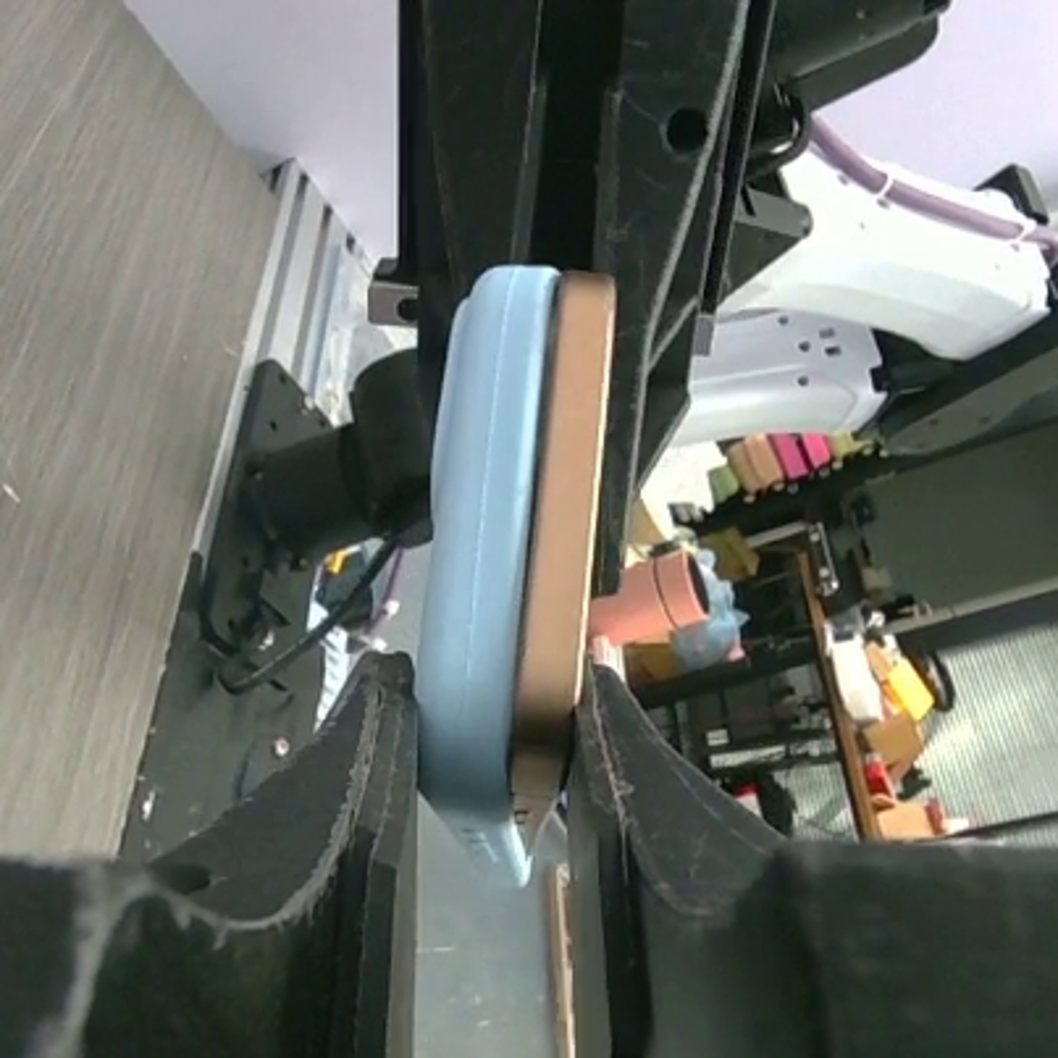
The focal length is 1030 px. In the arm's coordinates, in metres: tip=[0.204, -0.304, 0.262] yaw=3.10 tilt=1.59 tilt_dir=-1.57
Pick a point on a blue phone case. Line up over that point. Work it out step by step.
Blue phone case: pixel (476, 544)
Where the gripper would land: left of the image
Offset right in the image ≈ -0.024 m (as if seen from straight overhead; perspective puts the point's pixel right of the landing spot)
Offset up in the image ≈ 0.001 m
Image right, in the arm's axes = (cos(yaw), sin(yaw)) = (cos(3.10), sin(3.10)) = (-0.999, 0.042)
Image up, in the arm's axes = (-sin(yaw), cos(yaw)) = (-0.042, -0.999)
Move = offset right * image right + offset up * image up = -0.024 * (-0.999, 0.042) + 0.001 * (-0.042, -0.999) = (0.024, -0.002) m
Goal = tip + move = (0.204, -0.304) + (0.024, -0.002) = (0.228, -0.306) m
Length of the move = sqrt(0.024^2 + (-0.002)^2) = 0.024 m
Lined up to begin with (within 0.02 m)? 0.024 >= 0.02, so no
